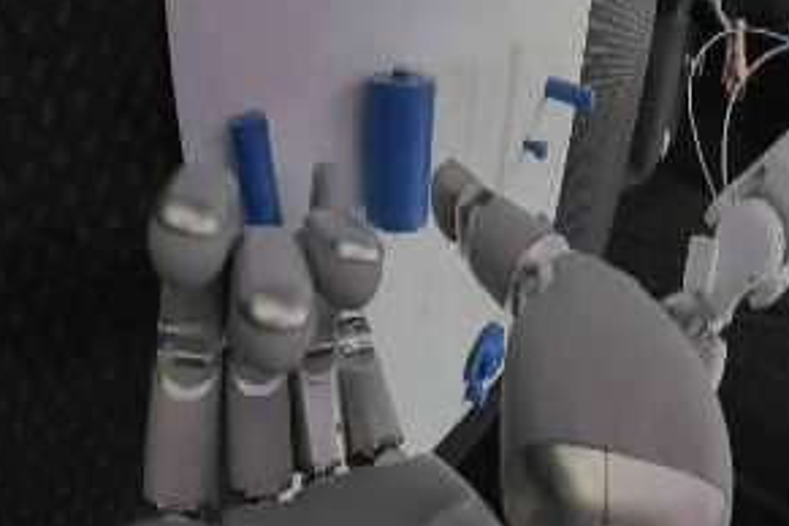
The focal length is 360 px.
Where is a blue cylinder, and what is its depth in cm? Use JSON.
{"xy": [397, 107], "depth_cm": 15.5}
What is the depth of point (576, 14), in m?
0.309
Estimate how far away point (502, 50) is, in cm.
23.9
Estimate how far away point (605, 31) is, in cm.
39.2
